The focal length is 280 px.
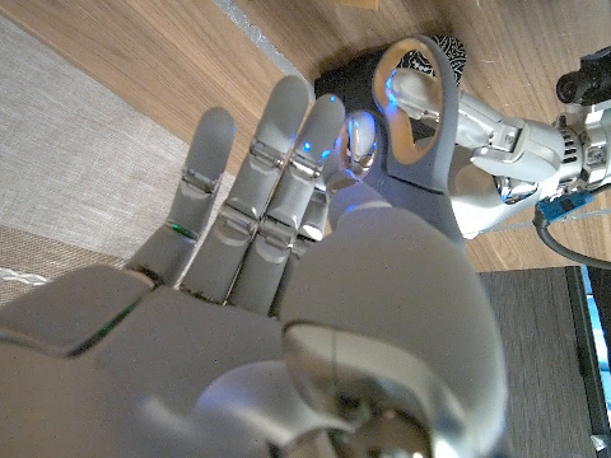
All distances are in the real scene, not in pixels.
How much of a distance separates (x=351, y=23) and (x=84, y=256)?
0.450 meters

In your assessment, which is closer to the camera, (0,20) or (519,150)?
(519,150)

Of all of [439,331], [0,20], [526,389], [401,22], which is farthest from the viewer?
[526,389]

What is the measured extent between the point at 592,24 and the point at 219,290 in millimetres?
401

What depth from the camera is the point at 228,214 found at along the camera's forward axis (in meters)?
0.108

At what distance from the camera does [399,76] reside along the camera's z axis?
0.517 feet

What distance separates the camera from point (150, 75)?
41.1 centimetres

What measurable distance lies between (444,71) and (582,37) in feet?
0.872

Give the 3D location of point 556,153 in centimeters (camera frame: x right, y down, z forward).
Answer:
(14.7, -4.1, 18.0)

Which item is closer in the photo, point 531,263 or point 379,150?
point 379,150

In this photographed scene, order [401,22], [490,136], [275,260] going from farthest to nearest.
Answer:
[401,22], [490,136], [275,260]

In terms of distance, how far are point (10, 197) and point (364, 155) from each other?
0.451 meters

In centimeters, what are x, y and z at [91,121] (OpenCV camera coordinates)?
(-33.8, -15.6, 42.3)

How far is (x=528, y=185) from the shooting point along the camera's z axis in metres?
0.205

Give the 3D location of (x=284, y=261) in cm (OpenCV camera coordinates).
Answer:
(-0.9, 1.2, 11.3)

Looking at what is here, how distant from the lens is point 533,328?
65.57 inches

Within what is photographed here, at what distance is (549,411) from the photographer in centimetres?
152.7

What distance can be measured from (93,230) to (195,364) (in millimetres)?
458

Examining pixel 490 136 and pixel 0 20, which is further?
pixel 0 20

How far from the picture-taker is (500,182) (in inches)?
8.33

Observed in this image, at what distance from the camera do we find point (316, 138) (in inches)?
4.55

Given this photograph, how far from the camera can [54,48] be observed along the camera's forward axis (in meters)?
0.397

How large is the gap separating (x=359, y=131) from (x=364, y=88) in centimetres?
20.4
